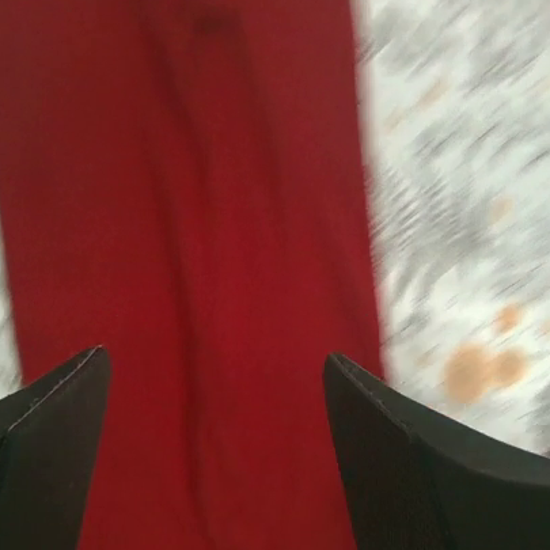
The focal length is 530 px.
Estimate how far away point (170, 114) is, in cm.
28.2
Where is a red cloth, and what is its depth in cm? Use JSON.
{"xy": [170, 107], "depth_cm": 28.1}
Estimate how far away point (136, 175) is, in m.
0.28
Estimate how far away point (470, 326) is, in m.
0.38
